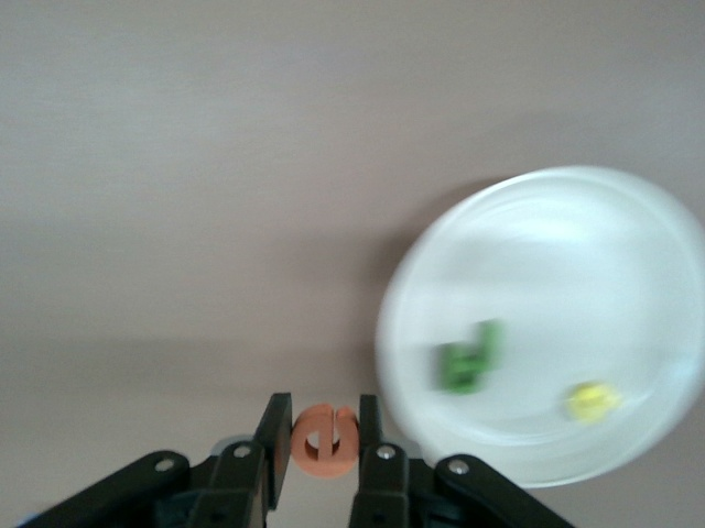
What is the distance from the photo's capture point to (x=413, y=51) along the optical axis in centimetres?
24.2

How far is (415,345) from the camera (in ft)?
0.869

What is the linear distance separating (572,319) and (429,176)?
0.130 meters

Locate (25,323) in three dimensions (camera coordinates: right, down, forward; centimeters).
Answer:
(-20.4, 3.6, 26.1)

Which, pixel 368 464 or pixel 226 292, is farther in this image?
pixel 226 292

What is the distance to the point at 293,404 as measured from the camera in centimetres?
28.0

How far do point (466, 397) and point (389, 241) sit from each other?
0.375 feet

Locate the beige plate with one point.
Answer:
(617, 253)

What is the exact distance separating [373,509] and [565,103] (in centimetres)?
25.1

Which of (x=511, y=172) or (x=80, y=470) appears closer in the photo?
(x=511, y=172)

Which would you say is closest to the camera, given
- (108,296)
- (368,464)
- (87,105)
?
(368,464)

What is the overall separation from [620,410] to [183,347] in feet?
0.942

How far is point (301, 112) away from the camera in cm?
24.6

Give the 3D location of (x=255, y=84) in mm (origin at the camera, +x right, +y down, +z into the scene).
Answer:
(-57, -104, 242)

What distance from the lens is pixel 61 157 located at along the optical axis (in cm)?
24.4

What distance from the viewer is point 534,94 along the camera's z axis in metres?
0.250

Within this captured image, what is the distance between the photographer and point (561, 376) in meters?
0.278

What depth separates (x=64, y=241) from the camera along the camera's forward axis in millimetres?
253
